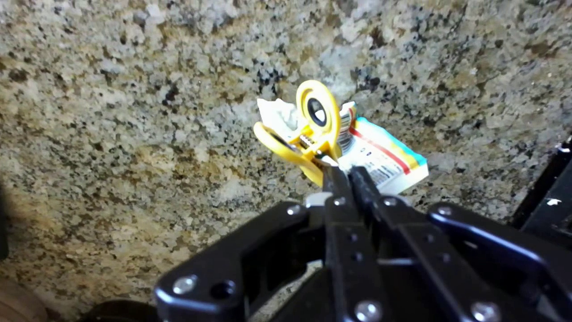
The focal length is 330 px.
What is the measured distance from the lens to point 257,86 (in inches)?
10.49

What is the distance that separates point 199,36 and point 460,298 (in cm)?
23.8

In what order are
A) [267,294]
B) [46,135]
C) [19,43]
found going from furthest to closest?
[46,135] > [19,43] > [267,294]

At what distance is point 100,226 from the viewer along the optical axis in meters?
0.366

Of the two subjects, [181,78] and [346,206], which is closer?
[346,206]

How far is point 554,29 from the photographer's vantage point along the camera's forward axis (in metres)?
0.233

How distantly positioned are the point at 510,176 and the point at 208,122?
11.06 inches

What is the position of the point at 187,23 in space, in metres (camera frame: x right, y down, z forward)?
(-0.075, -0.102, 0.242)

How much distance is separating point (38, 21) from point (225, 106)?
150 mm

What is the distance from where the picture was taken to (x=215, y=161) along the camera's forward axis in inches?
12.20

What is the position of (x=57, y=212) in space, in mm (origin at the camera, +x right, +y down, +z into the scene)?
(-251, 55, 357)

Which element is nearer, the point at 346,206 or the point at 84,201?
the point at 346,206

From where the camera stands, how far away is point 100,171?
323 millimetres

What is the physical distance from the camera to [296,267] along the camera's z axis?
0.407ft

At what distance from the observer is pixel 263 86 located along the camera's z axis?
266mm

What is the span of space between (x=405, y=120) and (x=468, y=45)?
7.1 centimetres

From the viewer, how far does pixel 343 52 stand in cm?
24.9
